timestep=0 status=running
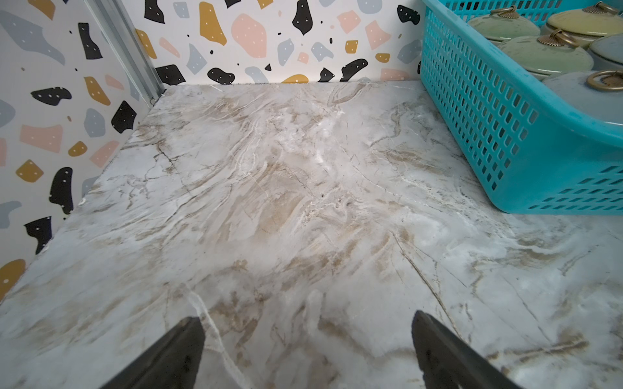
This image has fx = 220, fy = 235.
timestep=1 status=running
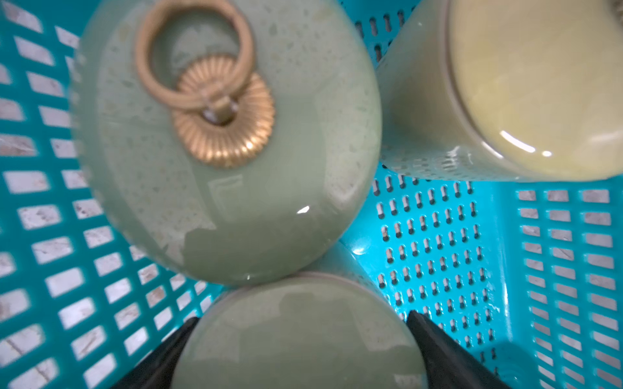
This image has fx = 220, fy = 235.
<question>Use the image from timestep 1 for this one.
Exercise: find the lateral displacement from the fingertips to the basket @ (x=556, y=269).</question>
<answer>14.8 cm right</answer>
